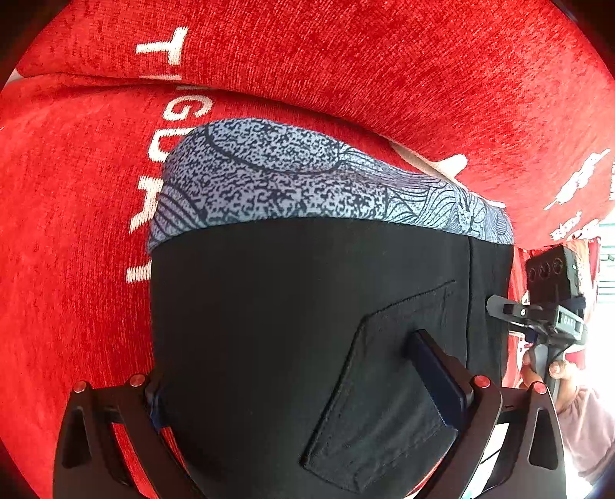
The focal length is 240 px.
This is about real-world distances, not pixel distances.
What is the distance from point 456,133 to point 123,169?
0.25m

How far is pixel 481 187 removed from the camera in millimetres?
233

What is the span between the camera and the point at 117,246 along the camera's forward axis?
105mm

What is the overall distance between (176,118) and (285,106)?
8.3 centimetres

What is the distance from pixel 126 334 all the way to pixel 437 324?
0.609 ft

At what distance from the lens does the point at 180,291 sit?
2.74 inches

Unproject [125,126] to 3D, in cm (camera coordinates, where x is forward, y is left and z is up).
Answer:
(10.6, 12.1, 9.0)

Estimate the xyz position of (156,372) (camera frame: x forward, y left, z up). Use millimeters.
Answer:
(71, 57, -44)

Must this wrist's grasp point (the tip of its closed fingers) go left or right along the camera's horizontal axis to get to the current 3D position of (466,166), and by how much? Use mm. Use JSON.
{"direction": "right", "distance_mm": 171}

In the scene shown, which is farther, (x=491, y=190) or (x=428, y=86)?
(x=491, y=190)

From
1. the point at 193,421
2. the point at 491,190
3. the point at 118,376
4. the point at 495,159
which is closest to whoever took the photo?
the point at 193,421

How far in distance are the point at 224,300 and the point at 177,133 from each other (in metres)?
0.13

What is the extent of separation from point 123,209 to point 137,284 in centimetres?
4.6

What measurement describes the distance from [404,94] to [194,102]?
5.75 inches

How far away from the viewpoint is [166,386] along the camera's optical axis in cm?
6.6

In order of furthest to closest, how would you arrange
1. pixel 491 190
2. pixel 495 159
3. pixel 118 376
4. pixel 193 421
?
1. pixel 491 190
2. pixel 495 159
3. pixel 118 376
4. pixel 193 421

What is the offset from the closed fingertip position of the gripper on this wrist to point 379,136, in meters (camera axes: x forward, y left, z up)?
(0.076, -0.075, 0.158)

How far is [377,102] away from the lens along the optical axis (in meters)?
0.13

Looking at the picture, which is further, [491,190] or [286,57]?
[491,190]

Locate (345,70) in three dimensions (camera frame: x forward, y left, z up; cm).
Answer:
(10.5, -2.4, 11.2)

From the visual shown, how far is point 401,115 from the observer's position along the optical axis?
0.463 ft

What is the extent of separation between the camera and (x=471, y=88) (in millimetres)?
96

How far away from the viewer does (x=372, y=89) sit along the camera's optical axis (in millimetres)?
120

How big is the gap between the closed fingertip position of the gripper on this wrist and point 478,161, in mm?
228

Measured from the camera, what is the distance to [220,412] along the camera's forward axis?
0.06m

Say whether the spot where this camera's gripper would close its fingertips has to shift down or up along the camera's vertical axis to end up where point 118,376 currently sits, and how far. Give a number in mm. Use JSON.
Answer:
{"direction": "down", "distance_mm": 34}

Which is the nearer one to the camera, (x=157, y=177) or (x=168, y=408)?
(x=168, y=408)
